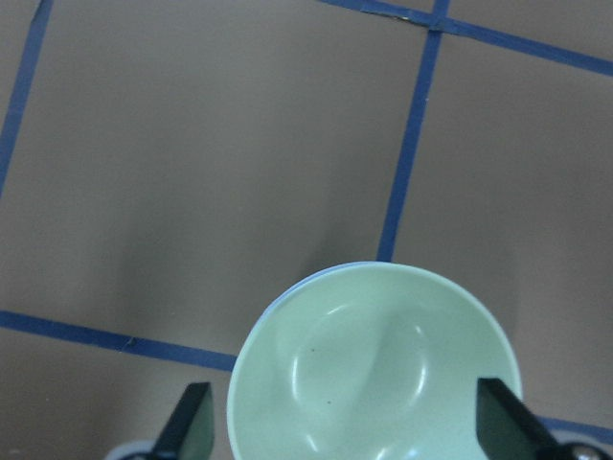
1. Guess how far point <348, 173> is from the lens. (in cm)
I'd estimate 28.2 cm.
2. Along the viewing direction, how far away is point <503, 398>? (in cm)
Approximately 12.9 cm.
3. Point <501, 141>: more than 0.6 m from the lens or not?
No
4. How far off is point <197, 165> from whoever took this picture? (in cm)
About 27.6 cm from the camera.
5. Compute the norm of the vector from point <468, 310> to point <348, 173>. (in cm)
11.1 cm
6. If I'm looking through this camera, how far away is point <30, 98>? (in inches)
10.6 in.
